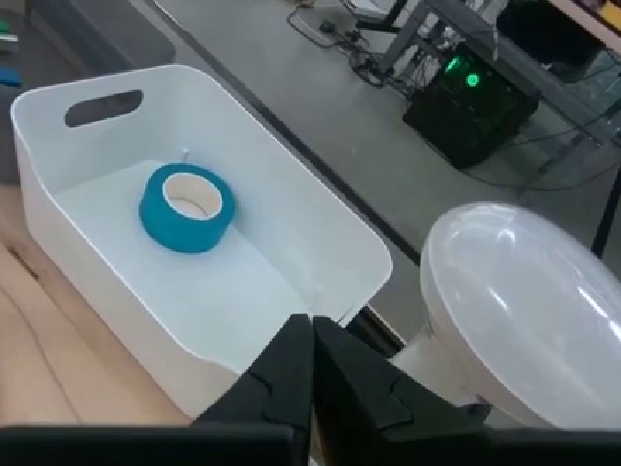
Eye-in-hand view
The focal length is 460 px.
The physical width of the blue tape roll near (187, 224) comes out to 60 mm.
